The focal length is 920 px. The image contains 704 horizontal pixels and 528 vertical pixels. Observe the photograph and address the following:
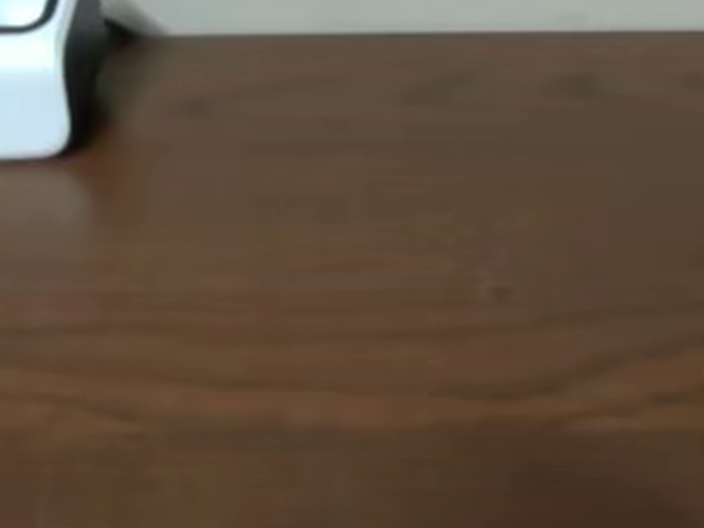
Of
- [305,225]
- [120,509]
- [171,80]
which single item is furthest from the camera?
[171,80]

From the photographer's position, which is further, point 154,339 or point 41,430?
point 154,339

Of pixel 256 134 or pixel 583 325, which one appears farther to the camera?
pixel 256 134

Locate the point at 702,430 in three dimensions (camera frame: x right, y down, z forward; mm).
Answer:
(124, 58, 322)

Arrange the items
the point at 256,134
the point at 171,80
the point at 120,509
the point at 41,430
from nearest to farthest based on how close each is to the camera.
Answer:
the point at 120,509
the point at 41,430
the point at 256,134
the point at 171,80

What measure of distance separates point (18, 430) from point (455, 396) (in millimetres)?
157

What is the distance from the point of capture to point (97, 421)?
345 millimetres

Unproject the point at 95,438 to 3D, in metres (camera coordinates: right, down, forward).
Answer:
(-0.089, 0.060, 0.337)

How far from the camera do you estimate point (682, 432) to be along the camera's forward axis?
1.056 ft

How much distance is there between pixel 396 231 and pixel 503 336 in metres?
0.085

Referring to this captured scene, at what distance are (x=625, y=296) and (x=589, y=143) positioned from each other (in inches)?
5.05

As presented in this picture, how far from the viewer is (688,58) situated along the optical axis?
564mm

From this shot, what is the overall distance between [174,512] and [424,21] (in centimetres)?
39.0

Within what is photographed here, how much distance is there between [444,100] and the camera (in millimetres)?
530

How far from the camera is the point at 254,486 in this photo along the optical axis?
1.039 ft

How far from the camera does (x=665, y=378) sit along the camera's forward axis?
0.344 m

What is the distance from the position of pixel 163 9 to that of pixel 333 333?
1.046ft

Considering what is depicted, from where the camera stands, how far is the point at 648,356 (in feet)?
1.161

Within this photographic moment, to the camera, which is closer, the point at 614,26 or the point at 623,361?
the point at 623,361

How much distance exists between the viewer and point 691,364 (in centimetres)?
34.8

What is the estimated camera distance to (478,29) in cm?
60.1

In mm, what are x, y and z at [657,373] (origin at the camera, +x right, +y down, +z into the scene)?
(115, 41, 345)

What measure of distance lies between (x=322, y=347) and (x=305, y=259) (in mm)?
59
